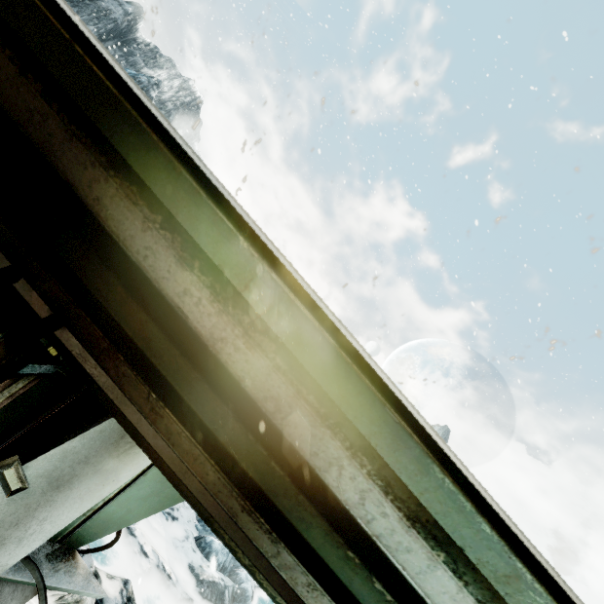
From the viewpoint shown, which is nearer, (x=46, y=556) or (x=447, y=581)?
(x=447, y=581)

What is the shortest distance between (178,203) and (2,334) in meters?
0.49

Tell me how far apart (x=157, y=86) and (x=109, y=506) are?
4443 centimetres

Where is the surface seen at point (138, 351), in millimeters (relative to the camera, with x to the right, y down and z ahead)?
(-359, 108, 686)

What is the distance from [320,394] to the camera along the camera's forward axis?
1.85 feet

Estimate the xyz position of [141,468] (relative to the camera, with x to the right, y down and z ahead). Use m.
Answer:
(-0.61, 0.63, 1.19)

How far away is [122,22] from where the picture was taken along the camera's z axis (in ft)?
128

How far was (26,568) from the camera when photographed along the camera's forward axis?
43.0 inches

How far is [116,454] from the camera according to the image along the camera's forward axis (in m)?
1.11

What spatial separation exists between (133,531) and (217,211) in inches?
414

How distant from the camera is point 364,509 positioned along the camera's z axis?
1.99 feet

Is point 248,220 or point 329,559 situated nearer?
point 248,220

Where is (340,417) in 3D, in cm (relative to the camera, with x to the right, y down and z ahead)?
(7, 21, 56)

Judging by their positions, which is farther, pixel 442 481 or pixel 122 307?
pixel 122 307

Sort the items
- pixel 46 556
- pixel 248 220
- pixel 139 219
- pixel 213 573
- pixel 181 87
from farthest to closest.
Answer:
pixel 181 87 → pixel 213 573 → pixel 46 556 → pixel 139 219 → pixel 248 220

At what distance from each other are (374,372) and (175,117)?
55410 mm

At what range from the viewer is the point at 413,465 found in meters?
0.54

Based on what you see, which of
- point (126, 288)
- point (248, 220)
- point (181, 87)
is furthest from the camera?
point (181, 87)

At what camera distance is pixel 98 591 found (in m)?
1.28

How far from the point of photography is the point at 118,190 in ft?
1.91

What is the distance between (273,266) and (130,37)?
191 ft

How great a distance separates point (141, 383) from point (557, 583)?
2.83 ft

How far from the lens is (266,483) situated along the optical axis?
0.67 metres
